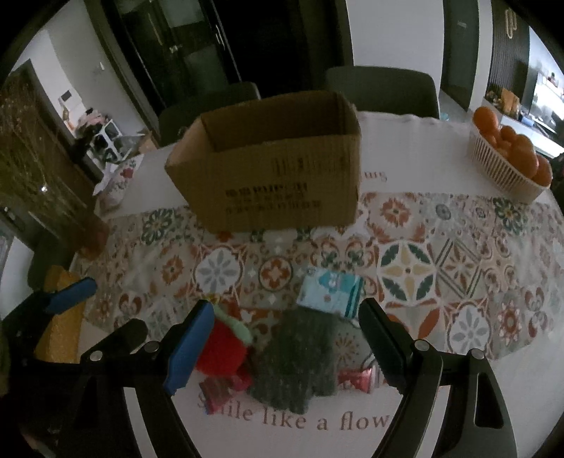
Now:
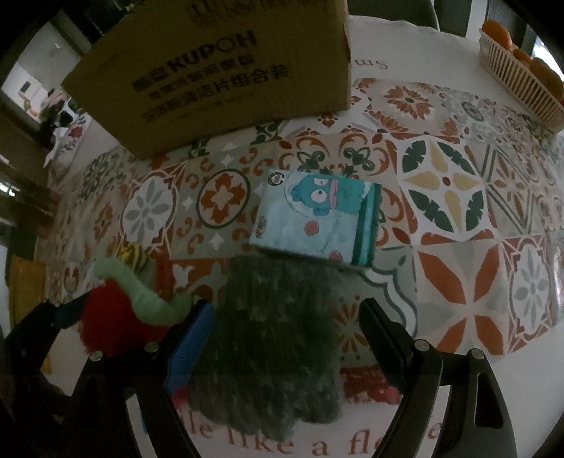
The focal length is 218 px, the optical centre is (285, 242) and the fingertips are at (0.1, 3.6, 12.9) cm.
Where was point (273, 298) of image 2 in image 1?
[306, 330]
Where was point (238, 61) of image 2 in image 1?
[295, 195]
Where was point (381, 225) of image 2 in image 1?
[363, 297]
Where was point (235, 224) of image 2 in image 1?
[284, 291]
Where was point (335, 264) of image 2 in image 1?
[337, 316]
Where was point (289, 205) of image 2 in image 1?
[317, 286]
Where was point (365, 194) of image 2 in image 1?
[354, 283]
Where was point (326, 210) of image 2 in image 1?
[335, 290]
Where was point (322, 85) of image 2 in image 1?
[340, 211]
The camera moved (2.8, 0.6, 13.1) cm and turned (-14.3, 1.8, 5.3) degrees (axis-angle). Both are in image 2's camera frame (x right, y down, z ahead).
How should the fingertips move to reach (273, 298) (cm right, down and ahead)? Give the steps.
Match in image 1: (306, 330)
Lens distortion: too large to triangulate
Depth by eye ≈ 11.1 cm
Right of the camera = (x − centre x) × depth ÷ focal length = (273 − 285) × 11.1 ÷ 218 = -0.6 cm
Down from the camera = (y − centre y) × depth ÷ focal length = (298 − 242) × 11.1 ÷ 218 = 2.9 cm
Offset = (right, down, depth) − fingertips = (-0.6, 2.9, 11.1) − (0.1, 3.6, 12.9) = (-0.7, -0.7, -1.8) cm
Would closing now pinch that exact spot? maybe
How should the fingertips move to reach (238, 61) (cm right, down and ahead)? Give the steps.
Match in image 1: (295, 195)
Lens distortion: too large to triangulate
Depth by eye ≈ 10.9 cm
Right of the camera ≈ -3.2 cm
Down from the camera ≈ -12.6 cm
Offset = (right, down, depth) − fingertips = (-3.2, -12.6, 10.9) − (0.1, 3.6, 12.9) = (-3.3, -16.2, -2.0) cm
Would closing now pinch that exact spot? no
